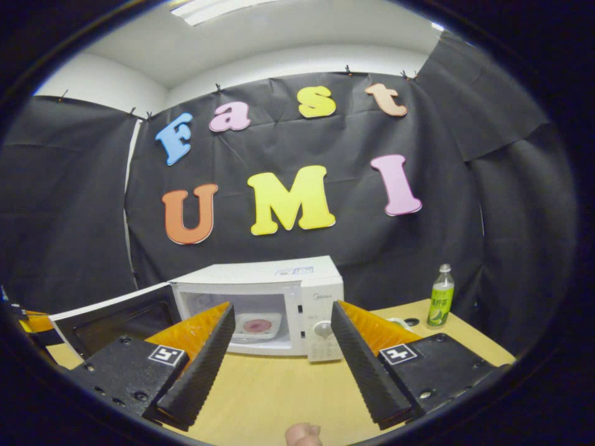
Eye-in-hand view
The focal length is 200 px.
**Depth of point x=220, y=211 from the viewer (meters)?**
0.822 meters

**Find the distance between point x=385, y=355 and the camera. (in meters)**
0.064 meters

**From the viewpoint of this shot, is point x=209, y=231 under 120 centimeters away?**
yes

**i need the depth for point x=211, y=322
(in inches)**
4.1 inches

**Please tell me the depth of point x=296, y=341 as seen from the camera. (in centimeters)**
38.8 centimeters

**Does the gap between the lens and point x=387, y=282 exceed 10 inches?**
yes

